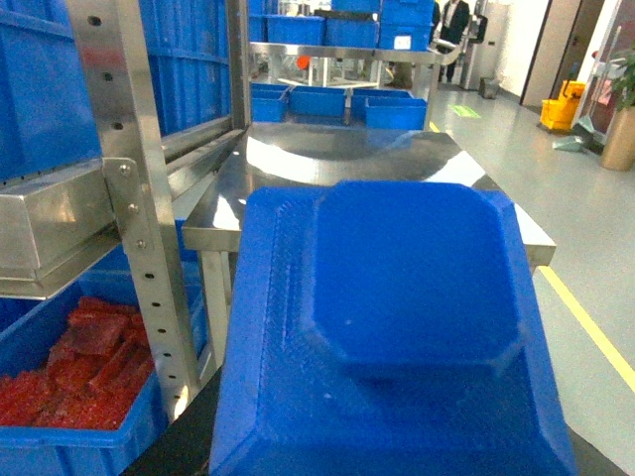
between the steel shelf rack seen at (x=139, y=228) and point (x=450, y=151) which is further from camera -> point (x=450, y=151)
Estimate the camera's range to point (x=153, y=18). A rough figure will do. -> 28 inches
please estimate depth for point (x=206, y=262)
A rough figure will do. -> 24 inches
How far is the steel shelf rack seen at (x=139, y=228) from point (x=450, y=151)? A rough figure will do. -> 29 inches
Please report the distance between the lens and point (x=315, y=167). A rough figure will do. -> 33 inches
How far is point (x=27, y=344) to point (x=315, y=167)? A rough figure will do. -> 28 inches
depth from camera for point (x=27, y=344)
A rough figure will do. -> 33 inches
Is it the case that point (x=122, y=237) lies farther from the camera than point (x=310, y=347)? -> yes
